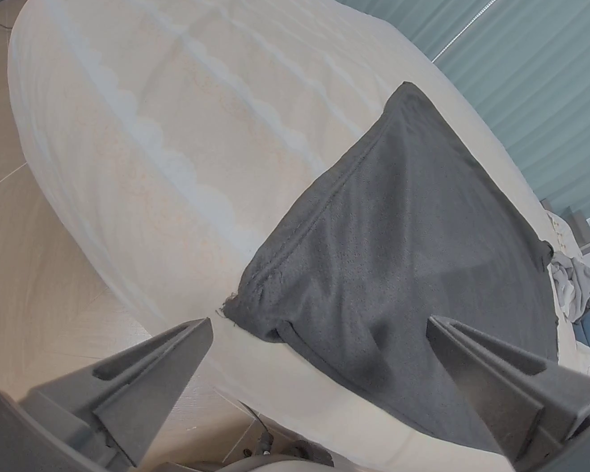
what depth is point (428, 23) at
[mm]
905mm.
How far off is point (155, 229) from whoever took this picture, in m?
0.104m.
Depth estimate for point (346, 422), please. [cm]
11.2cm.
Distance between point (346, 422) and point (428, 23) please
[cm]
176.5cm.
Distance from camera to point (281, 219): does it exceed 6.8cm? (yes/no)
Yes.
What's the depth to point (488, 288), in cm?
19.7cm.
